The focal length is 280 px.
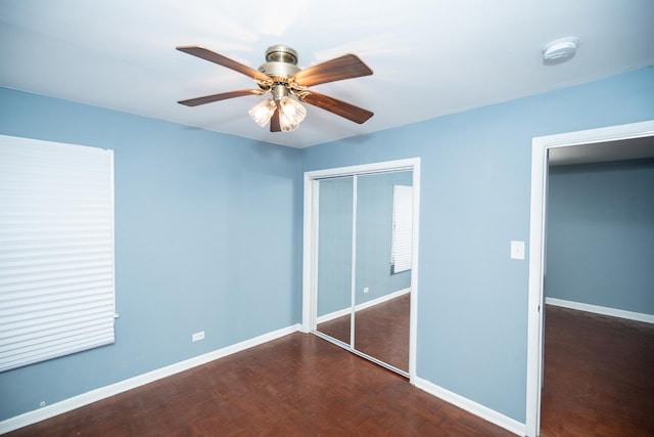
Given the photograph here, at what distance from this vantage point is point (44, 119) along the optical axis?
2.19 meters

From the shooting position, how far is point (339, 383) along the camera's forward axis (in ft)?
8.99

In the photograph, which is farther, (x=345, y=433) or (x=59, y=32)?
(x=345, y=433)

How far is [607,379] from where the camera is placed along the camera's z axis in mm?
2779

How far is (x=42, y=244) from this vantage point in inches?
85.0

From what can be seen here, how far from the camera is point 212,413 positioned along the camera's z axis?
2312 millimetres

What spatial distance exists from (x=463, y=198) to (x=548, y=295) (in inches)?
171

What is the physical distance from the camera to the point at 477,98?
217cm

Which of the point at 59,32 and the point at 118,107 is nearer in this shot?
the point at 59,32

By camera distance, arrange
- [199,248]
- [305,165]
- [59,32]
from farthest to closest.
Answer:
1. [305,165]
2. [199,248]
3. [59,32]

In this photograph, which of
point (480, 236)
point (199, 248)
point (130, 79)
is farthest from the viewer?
point (199, 248)

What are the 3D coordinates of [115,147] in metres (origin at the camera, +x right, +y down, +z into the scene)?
(-1.85, -0.62, 2.49)

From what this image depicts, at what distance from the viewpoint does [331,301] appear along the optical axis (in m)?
3.77

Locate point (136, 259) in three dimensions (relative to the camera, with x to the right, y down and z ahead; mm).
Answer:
(-1745, 374, 2604)

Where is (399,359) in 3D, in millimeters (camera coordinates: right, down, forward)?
(769, 1505, 3035)

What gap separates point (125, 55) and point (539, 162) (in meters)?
2.75

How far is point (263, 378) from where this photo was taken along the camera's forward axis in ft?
9.21

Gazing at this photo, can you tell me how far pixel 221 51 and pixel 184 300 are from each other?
2.38m

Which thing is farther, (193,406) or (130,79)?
(193,406)

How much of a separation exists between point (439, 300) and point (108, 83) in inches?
122

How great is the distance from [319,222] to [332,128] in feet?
4.43

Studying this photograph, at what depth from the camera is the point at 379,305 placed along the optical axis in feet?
11.4

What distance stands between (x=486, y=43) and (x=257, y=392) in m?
3.09
